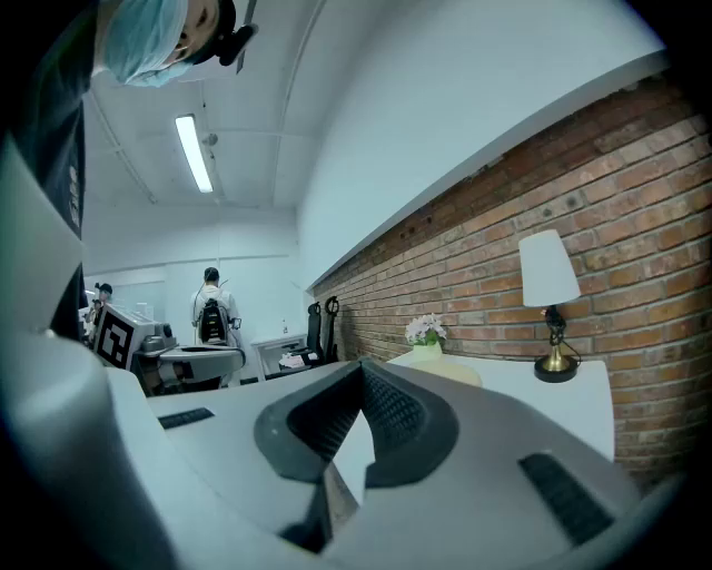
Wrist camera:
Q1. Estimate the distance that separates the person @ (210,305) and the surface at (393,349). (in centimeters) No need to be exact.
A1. roughly 205 cm

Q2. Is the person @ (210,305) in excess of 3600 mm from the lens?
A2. no

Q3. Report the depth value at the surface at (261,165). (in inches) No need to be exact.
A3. It's about 81 in away.

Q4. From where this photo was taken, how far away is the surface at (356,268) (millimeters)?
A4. Around 1411 mm.

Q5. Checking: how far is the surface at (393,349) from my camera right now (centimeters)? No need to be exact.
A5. Its depth is about 105 cm.

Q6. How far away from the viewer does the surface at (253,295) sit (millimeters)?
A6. Maybe 2482 mm.

